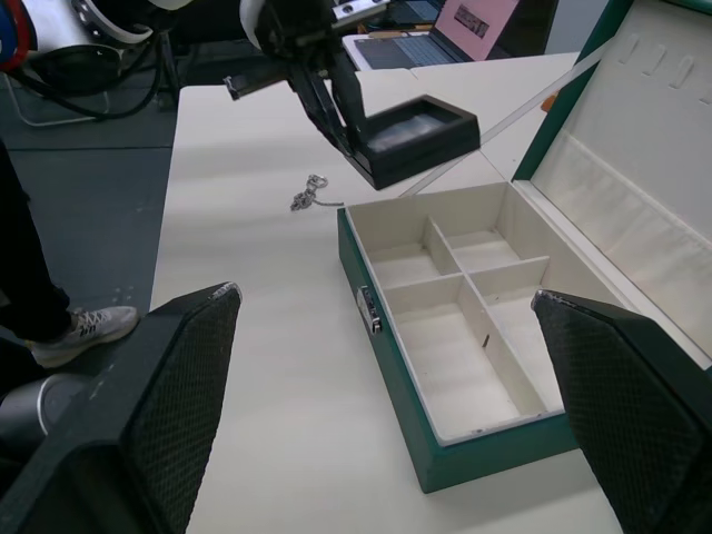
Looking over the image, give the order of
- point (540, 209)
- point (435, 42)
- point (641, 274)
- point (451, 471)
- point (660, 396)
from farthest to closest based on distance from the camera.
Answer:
point (435, 42), point (540, 209), point (641, 274), point (451, 471), point (660, 396)

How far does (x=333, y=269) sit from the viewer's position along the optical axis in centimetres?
40.2

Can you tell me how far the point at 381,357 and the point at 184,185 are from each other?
1.051 ft

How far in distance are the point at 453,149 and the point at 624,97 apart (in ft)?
0.549

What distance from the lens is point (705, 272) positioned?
271 millimetres

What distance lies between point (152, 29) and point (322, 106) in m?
0.178

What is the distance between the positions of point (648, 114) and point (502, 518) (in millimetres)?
290

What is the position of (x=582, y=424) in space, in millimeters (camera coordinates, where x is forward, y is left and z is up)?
(84, -44, -31)

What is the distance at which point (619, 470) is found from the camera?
0.073 metres

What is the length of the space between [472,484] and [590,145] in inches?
10.81

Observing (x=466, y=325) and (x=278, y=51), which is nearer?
(x=278, y=51)

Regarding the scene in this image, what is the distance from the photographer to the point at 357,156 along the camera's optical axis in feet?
0.870

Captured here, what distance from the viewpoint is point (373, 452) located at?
0.285 metres

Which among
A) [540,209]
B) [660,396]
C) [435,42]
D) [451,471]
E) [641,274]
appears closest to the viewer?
[660,396]

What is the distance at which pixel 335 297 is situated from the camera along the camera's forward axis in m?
0.379

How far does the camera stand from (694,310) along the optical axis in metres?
0.277

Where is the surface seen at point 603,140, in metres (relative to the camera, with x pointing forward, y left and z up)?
(0.339, -0.196, 0.100)

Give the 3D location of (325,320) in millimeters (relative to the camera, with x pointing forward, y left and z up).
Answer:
(361, 25, -44)

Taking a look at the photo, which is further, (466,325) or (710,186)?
(466,325)

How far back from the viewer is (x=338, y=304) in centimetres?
37.4

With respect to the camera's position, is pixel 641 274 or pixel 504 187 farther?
pixel 504 187

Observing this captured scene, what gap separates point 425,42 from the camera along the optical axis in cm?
129.9

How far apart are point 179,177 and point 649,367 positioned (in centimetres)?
52.1
